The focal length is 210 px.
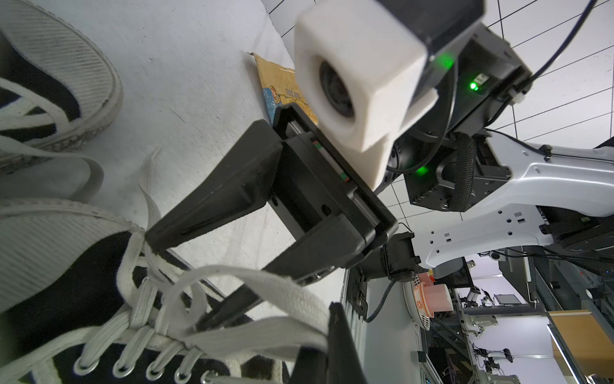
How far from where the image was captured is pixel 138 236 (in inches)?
5.52

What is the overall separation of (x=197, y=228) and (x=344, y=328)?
0.093 meters

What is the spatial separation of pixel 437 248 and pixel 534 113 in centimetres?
40.5

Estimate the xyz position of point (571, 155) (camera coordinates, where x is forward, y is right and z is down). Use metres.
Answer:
(0.226, 0.268, -0.037)

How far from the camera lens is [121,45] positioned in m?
0.195

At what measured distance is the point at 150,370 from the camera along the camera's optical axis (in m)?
0.116

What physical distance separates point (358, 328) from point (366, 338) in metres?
0.040

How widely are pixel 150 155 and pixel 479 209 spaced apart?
31.4cm

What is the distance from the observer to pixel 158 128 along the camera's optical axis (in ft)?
0.668

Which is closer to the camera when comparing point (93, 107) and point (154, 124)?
point (93, 107)

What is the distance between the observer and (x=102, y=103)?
0.468 ft

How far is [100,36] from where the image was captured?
18.4 cm

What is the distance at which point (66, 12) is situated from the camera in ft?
0.550

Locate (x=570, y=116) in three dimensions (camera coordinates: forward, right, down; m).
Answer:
(0.491, 0.580, -0.163)

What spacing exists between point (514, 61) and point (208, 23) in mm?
353

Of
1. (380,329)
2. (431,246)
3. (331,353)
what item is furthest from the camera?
(380,329)

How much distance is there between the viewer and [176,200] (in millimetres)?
201

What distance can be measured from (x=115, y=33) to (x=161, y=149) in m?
0.103

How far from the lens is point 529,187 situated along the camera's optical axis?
21.9 cm

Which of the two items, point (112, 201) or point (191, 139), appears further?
point (191, 139)

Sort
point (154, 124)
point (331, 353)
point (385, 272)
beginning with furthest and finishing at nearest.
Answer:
point (385, 272) → point (154, 124) → point (331, 353)

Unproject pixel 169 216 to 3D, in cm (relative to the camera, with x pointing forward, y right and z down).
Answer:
(10.5, -7.2, 1.1)

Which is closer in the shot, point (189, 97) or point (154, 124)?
point (154, 124)
